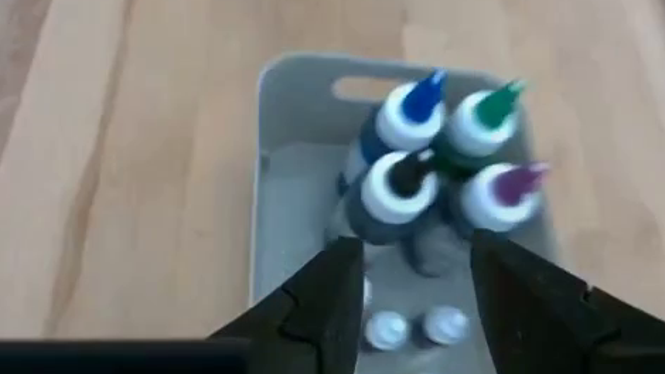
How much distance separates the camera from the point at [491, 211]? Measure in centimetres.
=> 18.8
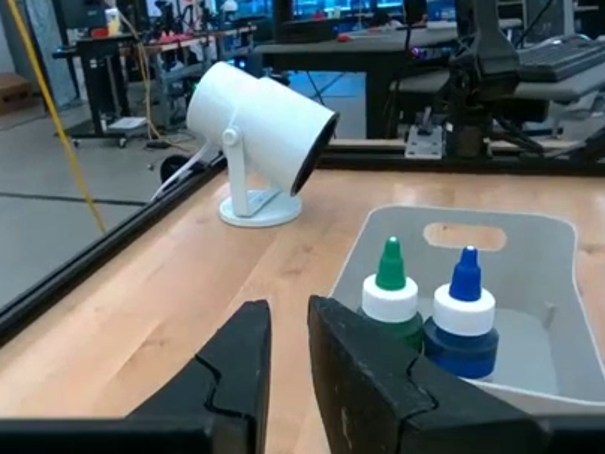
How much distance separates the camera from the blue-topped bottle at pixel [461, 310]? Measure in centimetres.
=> 23.8
